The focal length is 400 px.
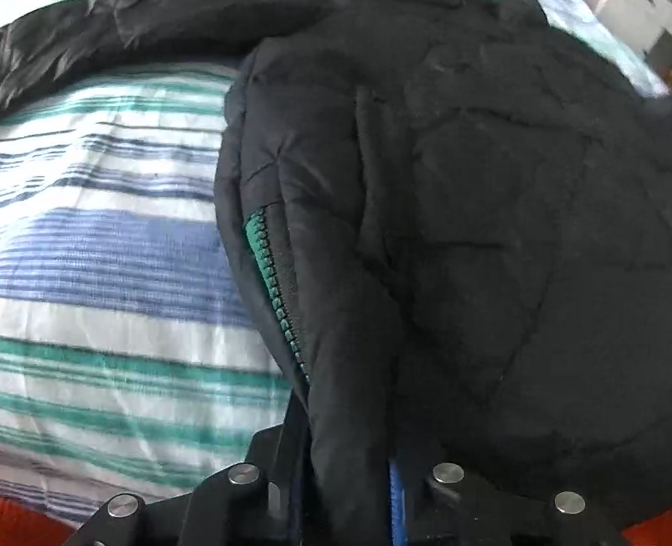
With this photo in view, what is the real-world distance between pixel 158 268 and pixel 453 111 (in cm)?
19.3

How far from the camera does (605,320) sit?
0.484ft

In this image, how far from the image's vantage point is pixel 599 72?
0.389 metres

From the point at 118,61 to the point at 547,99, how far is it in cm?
32.9

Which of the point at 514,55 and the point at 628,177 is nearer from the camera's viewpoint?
the point at 628,177

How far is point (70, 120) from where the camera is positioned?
20.4cm

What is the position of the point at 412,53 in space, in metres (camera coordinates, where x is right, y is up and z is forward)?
(0.059, 0.174, 0.277)

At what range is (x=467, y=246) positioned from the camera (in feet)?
0.527

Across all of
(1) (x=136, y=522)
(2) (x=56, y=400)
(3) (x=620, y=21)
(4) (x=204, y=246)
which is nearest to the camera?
(1) (x=136, y=522)

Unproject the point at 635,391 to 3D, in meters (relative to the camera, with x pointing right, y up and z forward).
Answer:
(0.127, -0.048, 0.128)

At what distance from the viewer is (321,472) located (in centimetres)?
9.5

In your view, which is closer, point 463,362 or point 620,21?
point 463,362

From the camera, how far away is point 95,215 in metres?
0.164

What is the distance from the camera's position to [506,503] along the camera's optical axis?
6.6 cm

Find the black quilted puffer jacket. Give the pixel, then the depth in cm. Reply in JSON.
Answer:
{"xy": [507, 205], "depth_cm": 18.2}

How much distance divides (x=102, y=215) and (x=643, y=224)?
11.95 inches

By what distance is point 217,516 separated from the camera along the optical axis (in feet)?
0.203

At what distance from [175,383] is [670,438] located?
21.4cm
